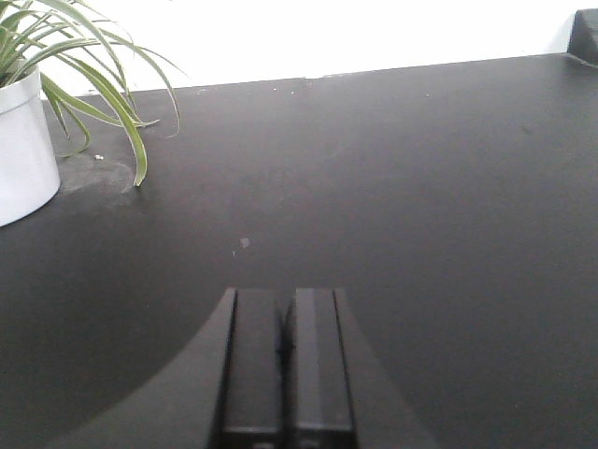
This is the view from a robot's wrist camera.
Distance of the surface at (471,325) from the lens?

29.8cm

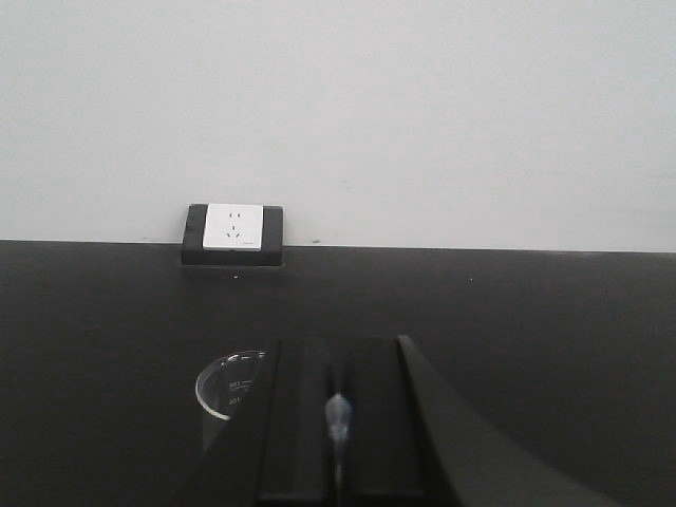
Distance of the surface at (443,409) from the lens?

8.7cm

